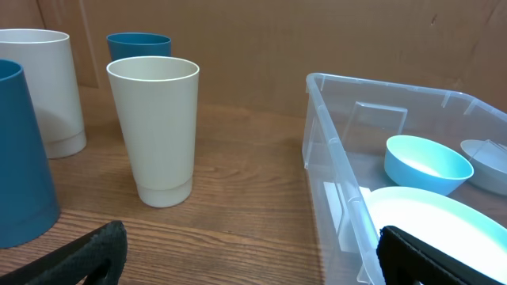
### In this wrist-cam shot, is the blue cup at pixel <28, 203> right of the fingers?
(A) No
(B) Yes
(A) No

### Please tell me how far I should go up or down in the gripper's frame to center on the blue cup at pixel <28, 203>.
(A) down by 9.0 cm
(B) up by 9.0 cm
(A) down by 9.0 cm

